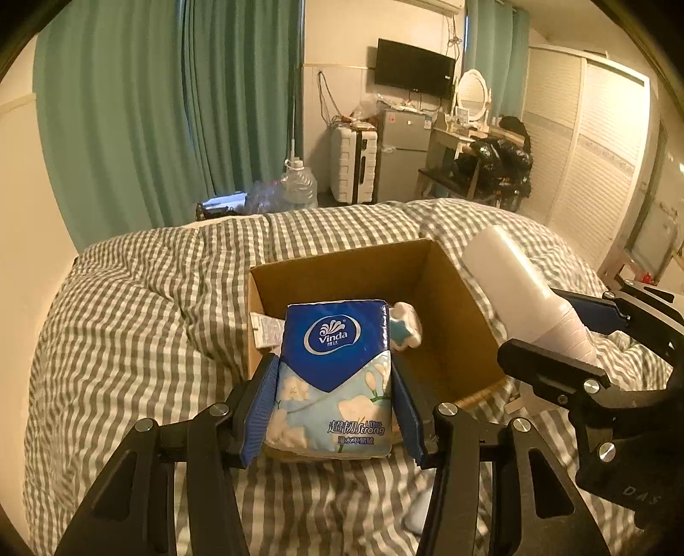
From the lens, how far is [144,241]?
45.5cm

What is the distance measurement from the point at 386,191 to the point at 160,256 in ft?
5.946

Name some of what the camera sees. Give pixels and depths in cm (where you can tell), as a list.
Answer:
- grey checked duvet (140,324): 27.5 cm
- water jug (297,187)
- blue Vinda tissue pack (333,377): 10.5 cm
- open cardboard box (449,342): 28.1 cm

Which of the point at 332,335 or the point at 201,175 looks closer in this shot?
the point at 332,335

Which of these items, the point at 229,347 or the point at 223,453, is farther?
the point at 229,347

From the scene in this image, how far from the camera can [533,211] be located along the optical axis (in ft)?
6.644

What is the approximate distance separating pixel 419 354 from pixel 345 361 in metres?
0.232

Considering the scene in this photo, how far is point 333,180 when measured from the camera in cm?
193.3

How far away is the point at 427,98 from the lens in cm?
171.8

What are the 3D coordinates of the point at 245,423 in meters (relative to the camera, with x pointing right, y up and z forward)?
(-0.028, -0.041, 0.072)

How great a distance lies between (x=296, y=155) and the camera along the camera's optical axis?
6.540ft

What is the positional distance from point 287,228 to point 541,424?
1.583ft

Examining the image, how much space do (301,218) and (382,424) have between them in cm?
45.0

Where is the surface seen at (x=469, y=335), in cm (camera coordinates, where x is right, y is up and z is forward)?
(14.0, -4.5, 24.2)

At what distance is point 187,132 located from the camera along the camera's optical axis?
1.526 metres

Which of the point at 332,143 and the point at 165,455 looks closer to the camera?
the point at 165,455

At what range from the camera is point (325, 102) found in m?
1.693

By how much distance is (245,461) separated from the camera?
6.4 centimetres
